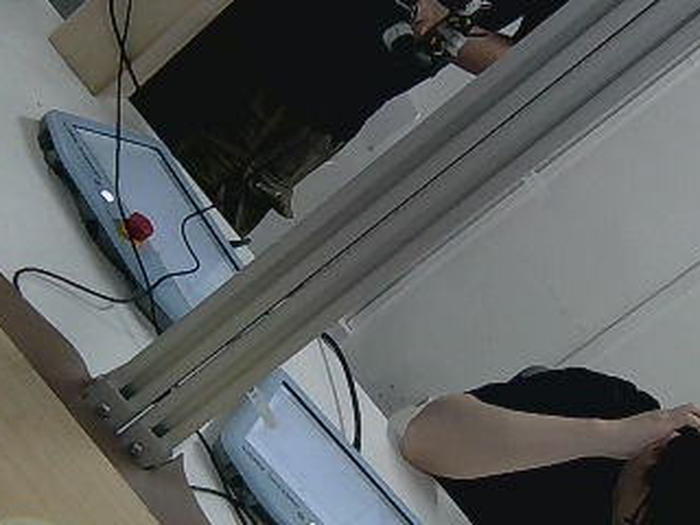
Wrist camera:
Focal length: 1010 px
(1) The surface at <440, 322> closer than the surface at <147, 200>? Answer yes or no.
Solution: no
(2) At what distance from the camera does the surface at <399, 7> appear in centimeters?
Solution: 146
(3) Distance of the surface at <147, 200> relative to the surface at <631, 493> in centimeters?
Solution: 74
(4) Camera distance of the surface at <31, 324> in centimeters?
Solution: 67
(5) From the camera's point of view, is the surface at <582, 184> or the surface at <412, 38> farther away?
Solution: surface at <582, 184>
